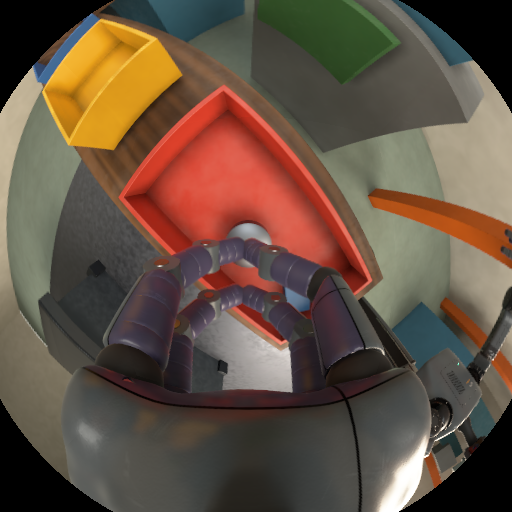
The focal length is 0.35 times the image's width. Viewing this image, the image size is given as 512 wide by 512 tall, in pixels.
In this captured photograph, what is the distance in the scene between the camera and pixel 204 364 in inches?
62.50

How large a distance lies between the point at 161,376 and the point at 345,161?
146.8cm

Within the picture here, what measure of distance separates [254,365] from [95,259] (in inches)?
83.17

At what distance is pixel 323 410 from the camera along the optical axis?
2.3 cm

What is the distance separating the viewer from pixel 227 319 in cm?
152.3

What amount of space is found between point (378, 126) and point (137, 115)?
814 millimetres

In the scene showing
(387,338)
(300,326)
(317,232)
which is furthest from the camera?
(387,338)

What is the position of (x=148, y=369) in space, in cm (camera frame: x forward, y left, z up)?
(3.4, 2.9, -3.1)

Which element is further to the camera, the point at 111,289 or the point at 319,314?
the point at 111,289

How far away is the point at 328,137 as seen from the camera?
0.84 m

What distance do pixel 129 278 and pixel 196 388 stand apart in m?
1.21

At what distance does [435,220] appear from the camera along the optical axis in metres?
0.59

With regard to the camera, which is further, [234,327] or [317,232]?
[234,327]

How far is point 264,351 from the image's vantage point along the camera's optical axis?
5.699 feet

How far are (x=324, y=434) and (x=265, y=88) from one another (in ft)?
4.78

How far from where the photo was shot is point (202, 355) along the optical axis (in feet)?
5.45

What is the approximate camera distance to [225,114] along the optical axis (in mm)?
278

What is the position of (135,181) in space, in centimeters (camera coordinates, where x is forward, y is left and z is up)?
(25.1, 22.1, 13.6)

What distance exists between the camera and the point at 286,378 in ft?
6.68

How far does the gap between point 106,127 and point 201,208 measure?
1.024 ft

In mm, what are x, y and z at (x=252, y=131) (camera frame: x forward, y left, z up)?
(291, 7, 247)

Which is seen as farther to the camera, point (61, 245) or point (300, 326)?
point (61, 245)

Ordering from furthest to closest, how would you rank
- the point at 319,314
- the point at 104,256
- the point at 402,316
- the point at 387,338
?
1. the point at 402,316
2. the point at 104,256
3. the point at 387,338
4. the point at 319,314
